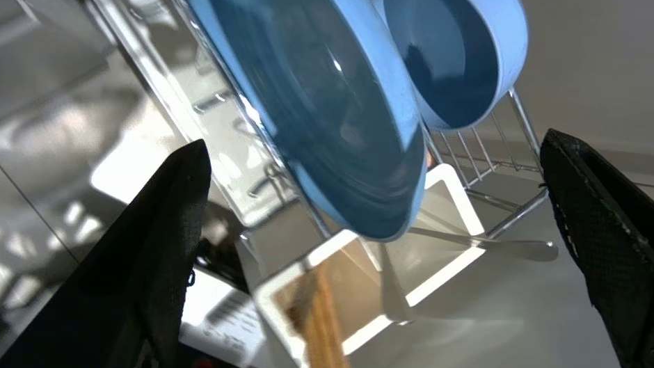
camera to the white caddy at pixel column 442, row 271 distance pls
I need it in inches. roughly 12.8 in
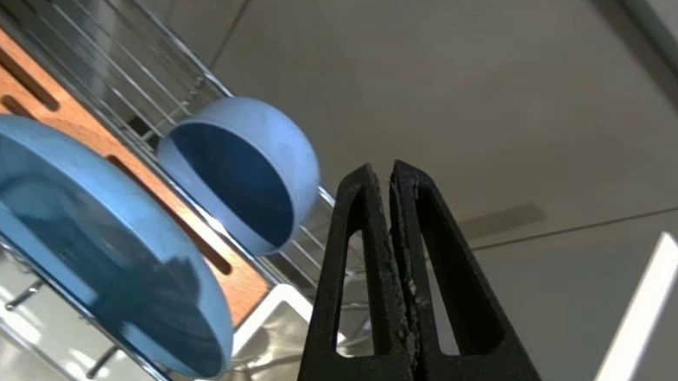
camera to the light-blue bowl at pixel column 243, row 168 distance pls
I need it in inches. roughly 15.8 in
